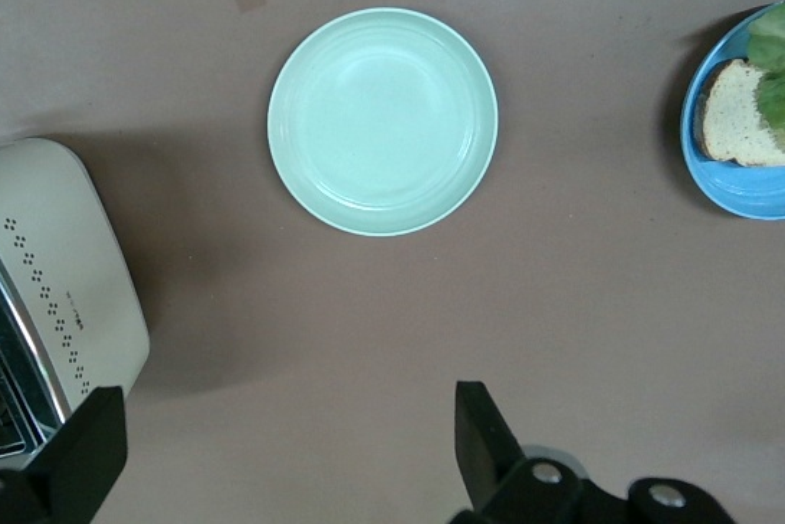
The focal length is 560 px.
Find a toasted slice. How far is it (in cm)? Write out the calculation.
Location: (732, 131)
Edge pixels: (697, 128), (758, 112)
Size in pixels = √((758 - 697)² + (128 - 112)²) = 63 px
Real size ≈ 5.5 cm
Depth = focal length · real size / size in pixels = 560 · 5.5 / 63 = 48.9 cm
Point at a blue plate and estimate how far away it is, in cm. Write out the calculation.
Location: (384, 110)
Edge pixels: (268, 122), (496, 122)
Size in pixels = 496 - 268 = 228 px
Real size ≈ 20.1 cm
Depth = focal length · real size / size in pixels = 560 · 20.1 / 228 = 49.4 cm
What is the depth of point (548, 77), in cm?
49.9
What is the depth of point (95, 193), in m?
0.499
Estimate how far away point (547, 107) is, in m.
0.506
